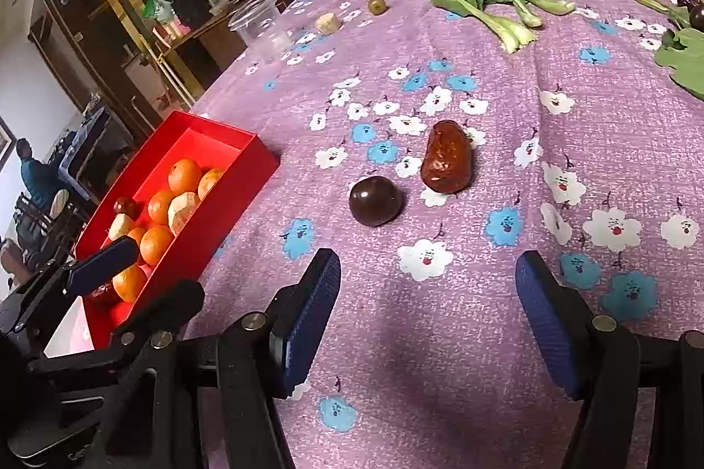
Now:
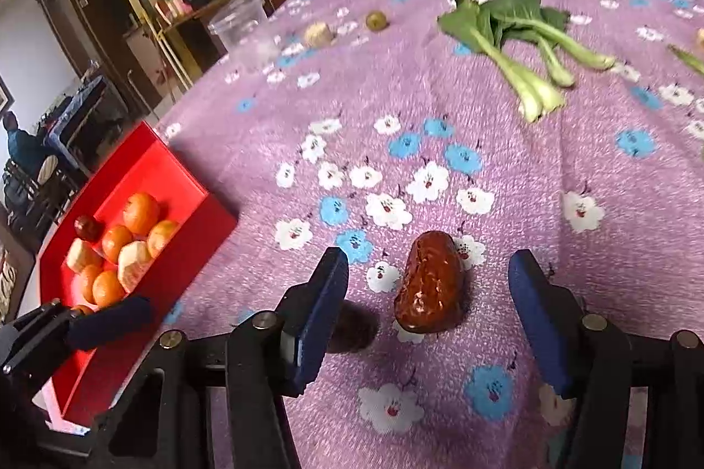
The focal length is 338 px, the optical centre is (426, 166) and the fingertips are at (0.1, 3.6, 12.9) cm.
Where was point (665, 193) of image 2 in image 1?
[623, 85]
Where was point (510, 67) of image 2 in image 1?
[491, 19]
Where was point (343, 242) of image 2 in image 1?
[374, 152]
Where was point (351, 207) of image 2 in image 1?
[378, 127]
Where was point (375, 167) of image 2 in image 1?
[392, 101]
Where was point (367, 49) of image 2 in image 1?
[373, 27]
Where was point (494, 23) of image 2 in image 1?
out of view
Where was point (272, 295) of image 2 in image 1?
[317, 202]
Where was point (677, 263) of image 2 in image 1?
[640, 128]
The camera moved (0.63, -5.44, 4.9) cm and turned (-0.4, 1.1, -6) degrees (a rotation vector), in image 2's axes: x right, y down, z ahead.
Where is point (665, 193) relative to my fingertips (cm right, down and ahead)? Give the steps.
Same point in image 1: (623, 85)
Lens distortion: too large to triangulate
Depth ≈ 14.1 cm
Right of the camera ≈ 12.3 cm
Down from the camera ≈ 1.4 cm
Offset = (right, down, depth) − fingertips = (12.3, 1.4, 14.1) − (0.1, 3.6, 12.9) = (12.2, -2.2, 1.2) cm
If I closed now, would that point be between the fingertips? no
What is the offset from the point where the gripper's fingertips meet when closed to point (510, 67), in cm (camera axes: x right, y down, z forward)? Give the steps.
Same point in image 1: (491, 19)
Lens distortion: too large to triangulate
Depth ≈ 21.7 cm
Right of the camera ≈ 5.7 cm
Down from the camera ≈ -6.7 cm
Offset = (right, down, depth) − fingertips = (5.7, -6.7, 21.7) − (0.1, 3.6, 12.9) = (5.6, -10.3, 8.8) cm
If I closed now, would that point be between the fingertips? no
